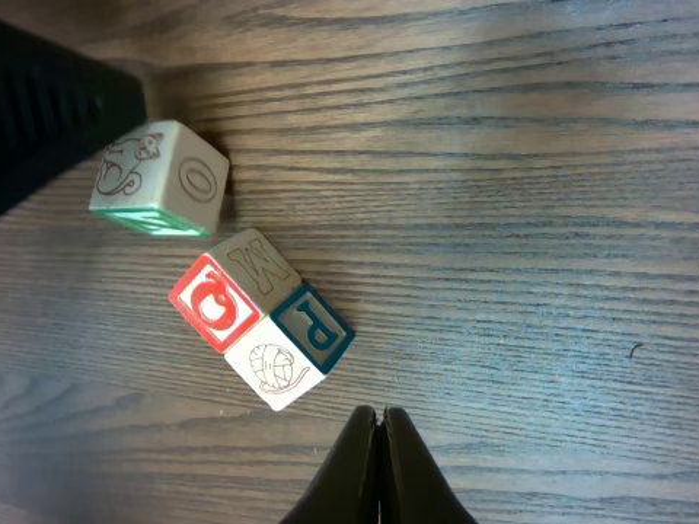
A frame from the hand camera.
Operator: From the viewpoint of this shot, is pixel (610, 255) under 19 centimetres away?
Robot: Yes.
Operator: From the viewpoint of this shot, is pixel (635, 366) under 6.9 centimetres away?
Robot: No.
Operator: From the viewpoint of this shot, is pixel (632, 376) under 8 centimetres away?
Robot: No.
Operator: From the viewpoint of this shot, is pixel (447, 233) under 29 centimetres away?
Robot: Yes.
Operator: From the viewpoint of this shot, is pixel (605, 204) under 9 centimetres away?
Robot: No.
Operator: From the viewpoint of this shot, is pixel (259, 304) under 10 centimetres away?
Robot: No.
